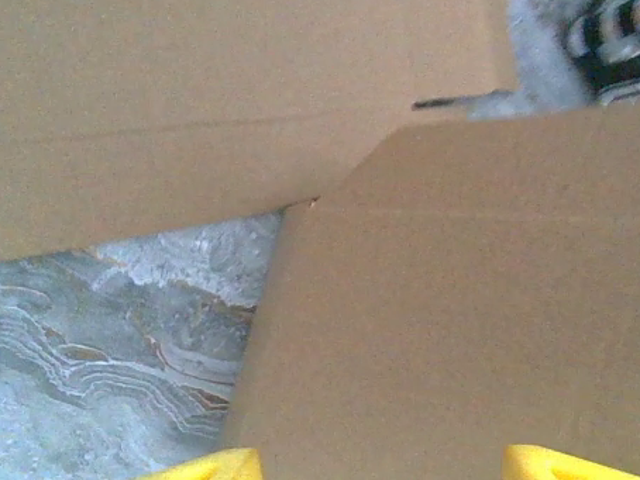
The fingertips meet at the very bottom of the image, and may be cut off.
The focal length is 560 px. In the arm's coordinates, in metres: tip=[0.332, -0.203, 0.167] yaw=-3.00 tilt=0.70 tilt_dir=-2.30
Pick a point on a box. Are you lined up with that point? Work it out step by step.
Box: at (121, 85)
Where the gripper would land, going straight down: (173, 352)
Gap right in the picture ≈ -0.020 m
Gap up in the picture ≈ 0.101 m
Picture right, in the arm's axes = (cos(yaw), sin(yaw)) = (cos(-3.00), sin(-3.00)) = (-0.990, -0.141)
Picture up, in the arm's axes = (-sin(yaw), cos(yaw)) = (0.141, -0.990)
Move = gap right · picture right + gap up · picture up = -0.020 · (-0.990, -0.141) + 0.101 · (0.141, -0.990) = (0.034, -0.097) m
Goal = tip + move = (0.332, -0.203) + (0.034, -0.097) = (0.366, -0.300) m
Length of the move = √(0.034² + (-0.097)²) = 0.103 m
Lined up (within 0.02 m)? 0.103 ≥ 0.02, so no
